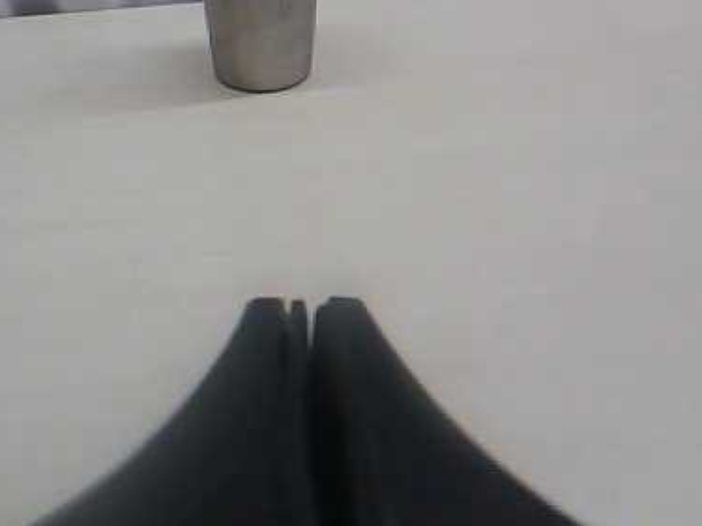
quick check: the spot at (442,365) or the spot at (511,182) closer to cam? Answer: The spot at (442,365) is nearer the lens.
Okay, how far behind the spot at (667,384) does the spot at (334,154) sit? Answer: by 5.0 inches
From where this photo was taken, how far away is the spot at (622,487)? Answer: That's 12.7 inches.
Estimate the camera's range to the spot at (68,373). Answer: Maybe 14.2 inches.
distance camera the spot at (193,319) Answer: Depth: 15.2 inches.
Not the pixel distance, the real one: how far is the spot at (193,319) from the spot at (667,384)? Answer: Roughly 7.4 inches.
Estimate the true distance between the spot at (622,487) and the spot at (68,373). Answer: The distance is about 8.1 inches.
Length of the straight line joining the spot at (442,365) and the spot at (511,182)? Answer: Around 5.4 inches, point to point.
